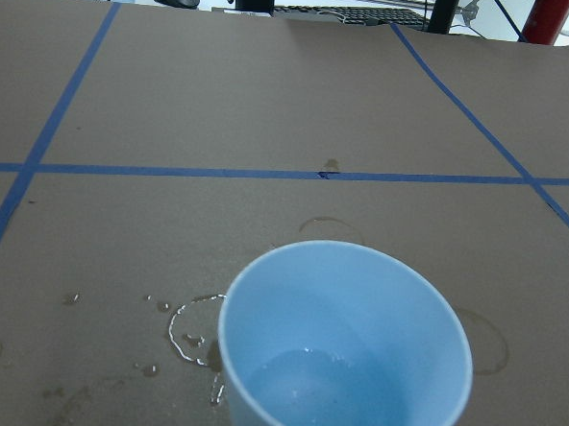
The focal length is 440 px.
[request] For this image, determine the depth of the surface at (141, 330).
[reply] Close to 0.221 metres.
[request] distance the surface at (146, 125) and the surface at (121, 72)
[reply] Around 0.107 metres.
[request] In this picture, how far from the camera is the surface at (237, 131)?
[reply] The depth is 0.382 metres.
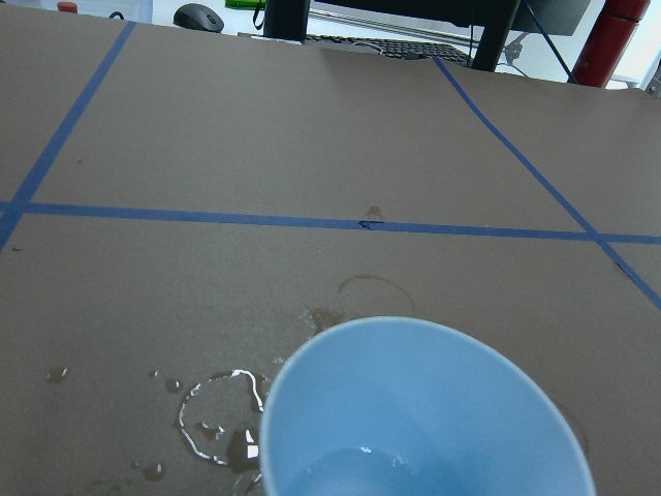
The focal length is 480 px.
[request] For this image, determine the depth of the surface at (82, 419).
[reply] Close to 0.185 metres.
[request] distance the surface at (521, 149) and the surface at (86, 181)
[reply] Around 0.393 metres.
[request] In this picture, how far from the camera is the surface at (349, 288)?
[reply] The depth is 0.270 metres.
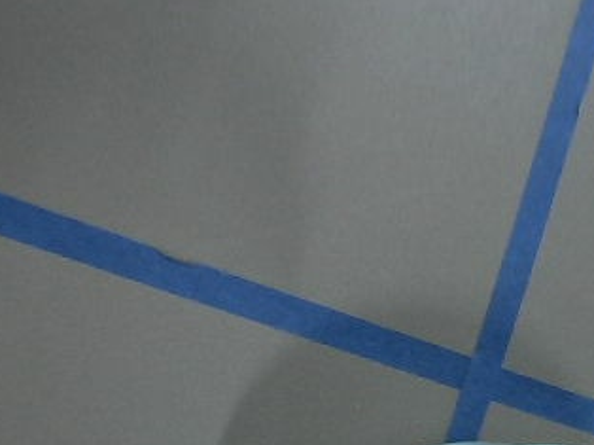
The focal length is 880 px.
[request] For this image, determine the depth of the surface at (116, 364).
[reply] Close to 0.228 metres.
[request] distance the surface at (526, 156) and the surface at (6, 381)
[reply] Around 0.155 metres.
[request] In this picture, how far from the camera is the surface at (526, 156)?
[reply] The depth is 0.254 metres.
